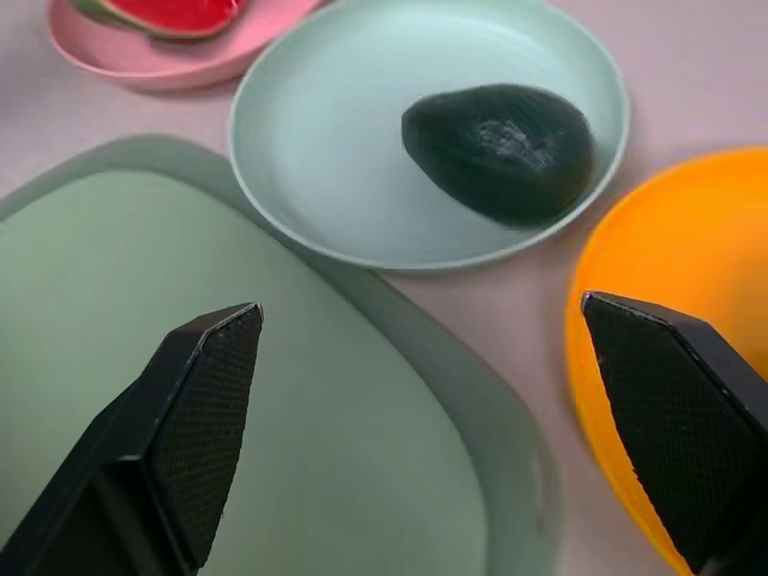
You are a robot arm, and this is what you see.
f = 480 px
is the avocado thinner than 200 millimetres across
A: Yes
B: No
Answer:
A
How far from the yellow plate is the avocado?
A: 211 millimetres
B: 99 millimetres
Answer:
B
